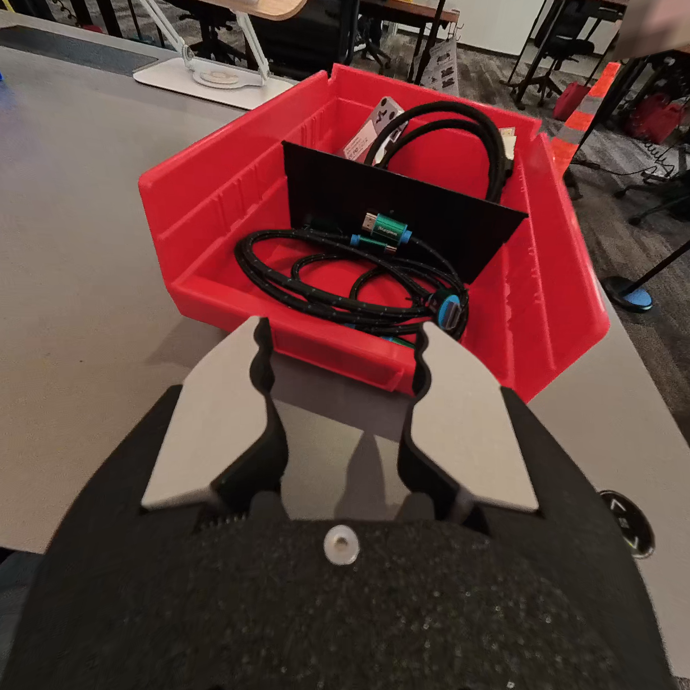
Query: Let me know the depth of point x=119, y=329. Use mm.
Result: 200
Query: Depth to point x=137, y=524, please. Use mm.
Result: 55
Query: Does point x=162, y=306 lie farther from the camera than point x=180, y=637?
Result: yep
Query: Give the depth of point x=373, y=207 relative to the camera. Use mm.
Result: 248
